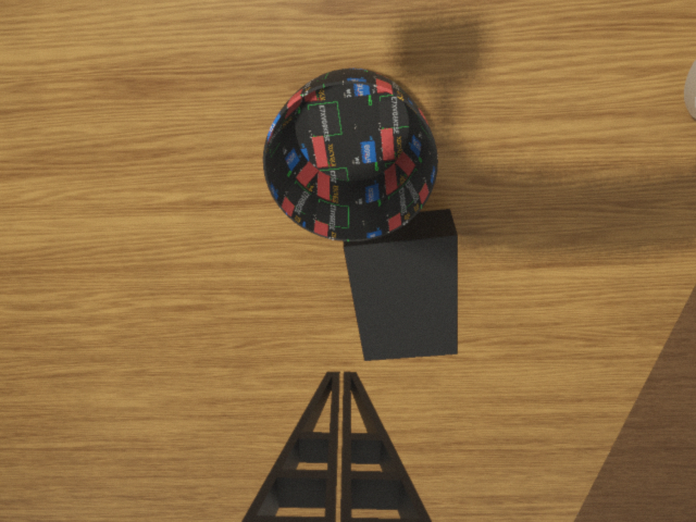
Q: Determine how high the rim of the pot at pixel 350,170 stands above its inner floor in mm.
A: roughly 80 millimetres
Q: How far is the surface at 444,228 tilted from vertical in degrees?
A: roughly 0°
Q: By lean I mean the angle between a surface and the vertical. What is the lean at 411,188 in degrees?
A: roughly 8°
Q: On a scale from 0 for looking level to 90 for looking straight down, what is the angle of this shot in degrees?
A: roughly 52°
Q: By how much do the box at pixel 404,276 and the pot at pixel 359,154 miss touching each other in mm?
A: roughly 31 millimetres
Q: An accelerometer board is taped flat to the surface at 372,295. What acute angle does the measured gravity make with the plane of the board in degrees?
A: roughly 90°
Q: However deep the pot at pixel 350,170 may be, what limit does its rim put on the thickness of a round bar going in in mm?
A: roughly 129 millimetres
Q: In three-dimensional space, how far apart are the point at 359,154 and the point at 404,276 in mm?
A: roughly 126 millimetres
